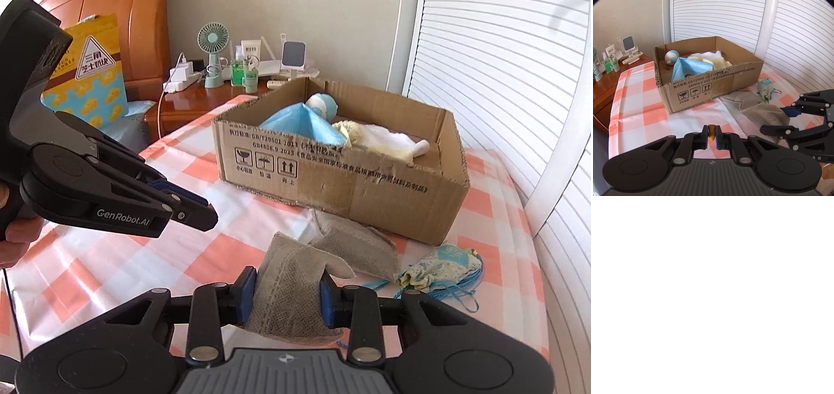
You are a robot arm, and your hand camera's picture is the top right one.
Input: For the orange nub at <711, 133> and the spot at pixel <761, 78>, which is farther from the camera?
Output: The spot at pixel <761, 78>.
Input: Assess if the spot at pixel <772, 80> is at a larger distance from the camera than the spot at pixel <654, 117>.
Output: Yes.
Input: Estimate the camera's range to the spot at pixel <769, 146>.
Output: 7.0 centimeters.
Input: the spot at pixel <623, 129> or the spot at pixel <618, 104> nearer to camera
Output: The spot at pixel <623, 129>.
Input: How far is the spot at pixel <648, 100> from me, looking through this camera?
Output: 24.0 centimeters.
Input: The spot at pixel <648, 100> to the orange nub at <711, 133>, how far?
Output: 19.4 centimeters.
